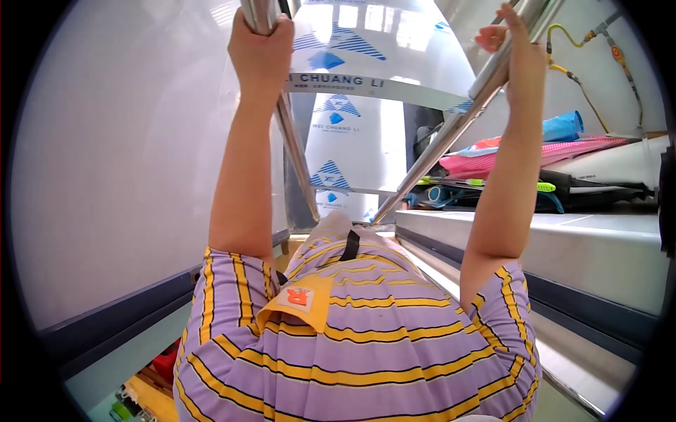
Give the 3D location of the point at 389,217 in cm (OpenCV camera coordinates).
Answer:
(30.1, 10.8, 144.9)

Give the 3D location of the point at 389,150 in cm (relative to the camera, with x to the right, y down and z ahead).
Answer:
(14.7, -16.9, 69.2)

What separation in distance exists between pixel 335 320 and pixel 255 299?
0.102 m

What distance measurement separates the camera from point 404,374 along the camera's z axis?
15.6cm

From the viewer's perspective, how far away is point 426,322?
218 mm

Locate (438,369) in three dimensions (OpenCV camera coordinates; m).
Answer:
(0.095, 0.170, 0.156)

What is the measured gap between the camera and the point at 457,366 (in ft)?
0.508

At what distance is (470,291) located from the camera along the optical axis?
257 mm

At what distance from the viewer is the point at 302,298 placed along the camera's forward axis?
0.233 metres

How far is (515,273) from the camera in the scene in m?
0.222

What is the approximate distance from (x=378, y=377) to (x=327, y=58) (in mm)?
386

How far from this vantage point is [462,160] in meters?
0.866

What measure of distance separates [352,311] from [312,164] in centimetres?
51.8

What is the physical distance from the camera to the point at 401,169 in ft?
2.237

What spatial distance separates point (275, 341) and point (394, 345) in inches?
4.88

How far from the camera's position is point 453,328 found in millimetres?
201
